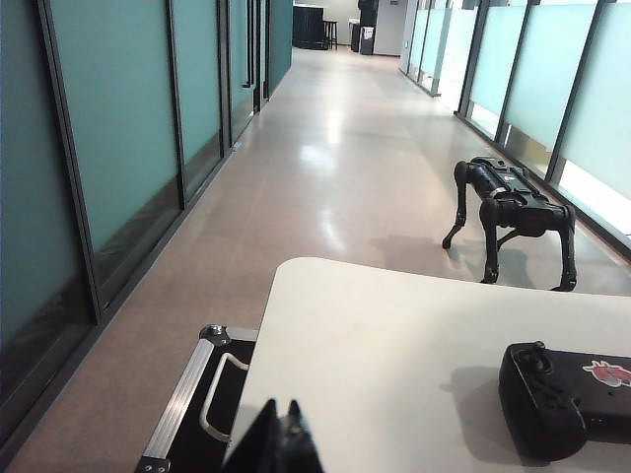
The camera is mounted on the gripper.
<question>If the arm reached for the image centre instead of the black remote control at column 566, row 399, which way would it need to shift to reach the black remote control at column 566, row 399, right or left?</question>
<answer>right</answer>
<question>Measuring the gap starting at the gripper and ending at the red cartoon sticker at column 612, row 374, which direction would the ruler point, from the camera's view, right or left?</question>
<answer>right</answer>
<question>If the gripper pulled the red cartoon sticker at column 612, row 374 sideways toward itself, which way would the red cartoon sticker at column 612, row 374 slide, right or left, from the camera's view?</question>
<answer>left</answer>
